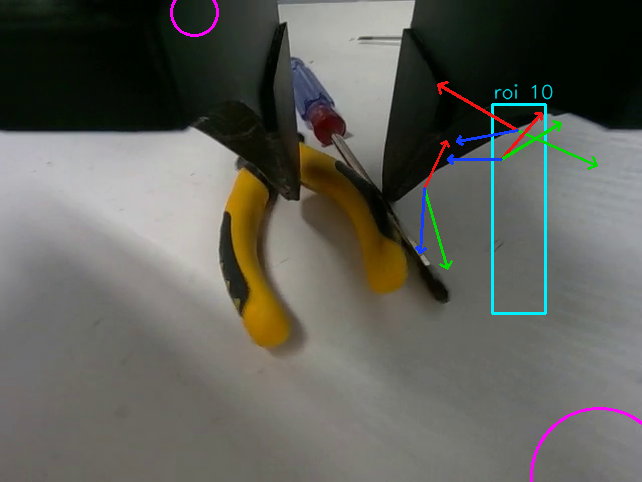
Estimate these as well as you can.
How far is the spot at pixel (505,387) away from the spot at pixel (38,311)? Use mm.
Approximately 167 mm.
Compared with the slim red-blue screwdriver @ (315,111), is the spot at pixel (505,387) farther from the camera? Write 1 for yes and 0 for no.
0
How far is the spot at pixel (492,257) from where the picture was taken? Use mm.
119 mm, roughly.
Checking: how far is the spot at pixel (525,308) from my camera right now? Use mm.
Close to 105 mm.
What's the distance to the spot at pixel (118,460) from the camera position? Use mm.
104 mm, roughly.
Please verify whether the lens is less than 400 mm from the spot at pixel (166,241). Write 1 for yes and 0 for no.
1
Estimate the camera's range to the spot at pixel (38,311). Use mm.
Maybe 152 mm.
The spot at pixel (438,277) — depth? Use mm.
The depth is 118 mm.
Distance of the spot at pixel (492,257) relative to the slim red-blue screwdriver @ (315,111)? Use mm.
I'd say 106 mm.
